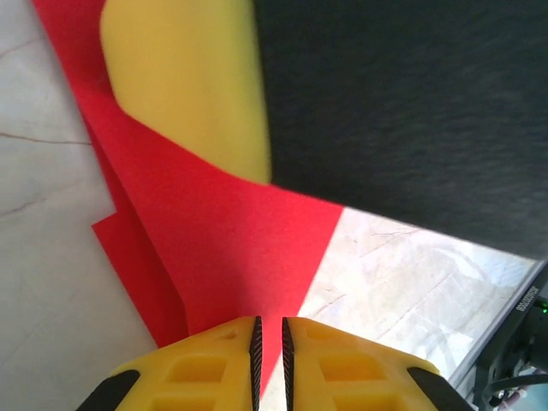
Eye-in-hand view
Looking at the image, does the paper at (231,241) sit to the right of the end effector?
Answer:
no
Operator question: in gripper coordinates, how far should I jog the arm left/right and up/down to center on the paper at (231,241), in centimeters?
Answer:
left: 1.1 centimeters, up: 2.4 centimeters
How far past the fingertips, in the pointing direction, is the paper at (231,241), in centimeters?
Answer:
1.0 centimeters
